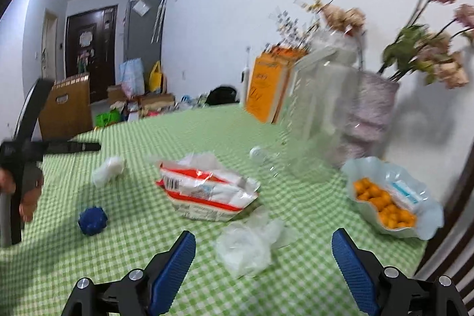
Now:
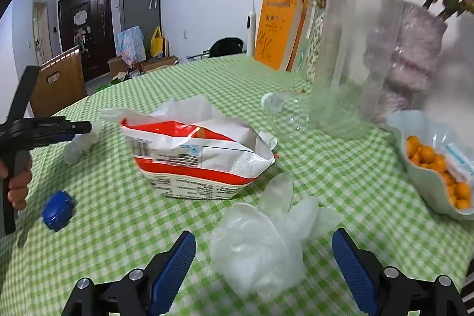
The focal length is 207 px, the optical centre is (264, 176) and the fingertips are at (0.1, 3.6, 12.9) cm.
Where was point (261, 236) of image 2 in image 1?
[247, 239]
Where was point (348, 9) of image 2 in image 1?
[314, 86]
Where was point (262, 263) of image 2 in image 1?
[247, 255]
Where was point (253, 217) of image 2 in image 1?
[241, 229]
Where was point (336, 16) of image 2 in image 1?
[306, 91]
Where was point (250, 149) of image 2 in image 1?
[242, 190]
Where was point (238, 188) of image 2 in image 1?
[233, 214]
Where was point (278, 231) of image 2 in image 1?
[257, 237]
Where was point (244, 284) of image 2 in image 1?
[235, 268]
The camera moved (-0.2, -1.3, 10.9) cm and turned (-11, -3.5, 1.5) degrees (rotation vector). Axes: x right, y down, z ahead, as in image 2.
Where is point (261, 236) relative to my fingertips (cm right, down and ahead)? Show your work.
Same point in image 1: (247, 239)
Lens distortion: small
Corrected for the turn = (247, 239) rotated by (11, 3.5, -1.5) degrees = (261, 198)
Disparity in y = 198 − 236 = -38 px
Pixels from centre = 198 − 176 = 22 px
Depth = (focal length × move down − pixels from centre × move ahead) / disparity = (207 × (-1.3) − 22 × 10.9) / (-38) = (-269.1 − 239.8) / (-38) = -508.9 / (-38) = 13.4 cm
Right of the camera = (x − centre x) × depth / focal length = (261 − 264) × 13.4 / 207 = -0.2 cm
Down from the camera = (y − centre y) × depth / focal length = (236 − 176) × 13.4 / 207 = 3.9 cm
From the fingertips = (right, down, depth) − fingertips = (-0.2, 3.9, 13.4) − (0.1, 3.6, 12.9) = (-0.3, 0.3, 0.5) cm
If I closed now, would that point be between the fingertips? yes
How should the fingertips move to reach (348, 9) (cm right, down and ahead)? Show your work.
Same point in image 1: (314, 86)
Lens distortion: too large to triangulate
Depth ≈ 17.1 cm
Right of the camera ≈ 10.0 cm
Down from the camera ≈ -19.9 cm
From the fingertips = (right, down, depth) − fingertips = (10.0, -19.9, 17.1) − (0.1, 3.6, 12.9) = (9.9, -23.5, 4.2) cm
If I closed now, would that point be between the fingertips? no
